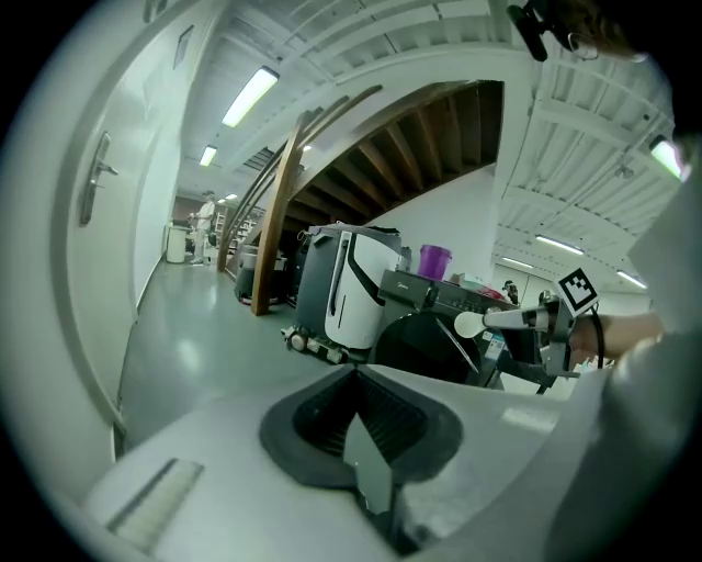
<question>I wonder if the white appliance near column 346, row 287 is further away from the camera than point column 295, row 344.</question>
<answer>Nope.</answer>
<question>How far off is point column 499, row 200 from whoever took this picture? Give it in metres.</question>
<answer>1.91 metres.</answer>
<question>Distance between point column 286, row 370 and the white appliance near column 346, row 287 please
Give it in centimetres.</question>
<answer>72 centimetres.</answer>
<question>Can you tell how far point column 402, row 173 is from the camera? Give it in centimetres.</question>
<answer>169 centimetres.</answer>
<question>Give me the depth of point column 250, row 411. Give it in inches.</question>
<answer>2 inches.</answer>
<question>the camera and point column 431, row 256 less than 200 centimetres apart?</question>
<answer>Yep.</answer>
